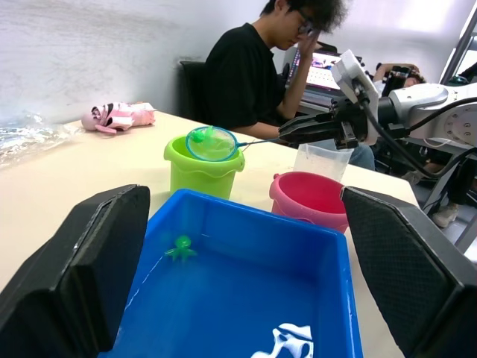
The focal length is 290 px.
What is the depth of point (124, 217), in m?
0.076
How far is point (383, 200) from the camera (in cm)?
8.1
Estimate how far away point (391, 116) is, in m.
0.356
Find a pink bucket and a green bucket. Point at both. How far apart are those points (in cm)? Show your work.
Pink bucket: pixel (310, 189), depth ≈ 37.0 cm
Green bucket: pixel (211, 178), depth ≈ 38.5 cm
Difference across the image ≈ 12.7 cm
Depth difference = 38.5 - 37.0 = 1.5 cm
Total distance = √(difference across the image² + depth difference²) = √(12.7² + 1.5²) = 12.8 cm
